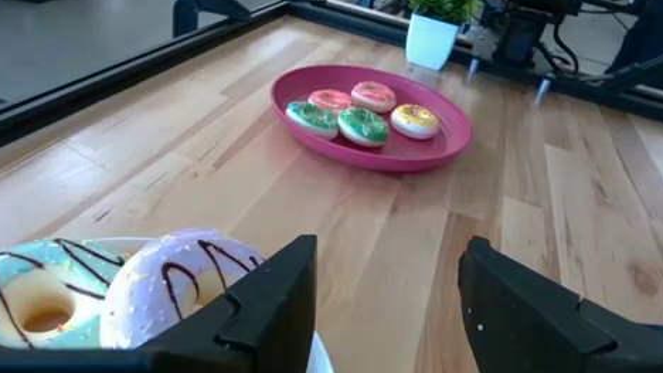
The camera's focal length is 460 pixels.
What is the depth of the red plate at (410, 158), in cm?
44.4
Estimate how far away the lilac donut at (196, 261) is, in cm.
14.2
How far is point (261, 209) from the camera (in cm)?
32.8
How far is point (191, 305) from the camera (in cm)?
14.2
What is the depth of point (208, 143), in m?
0.388
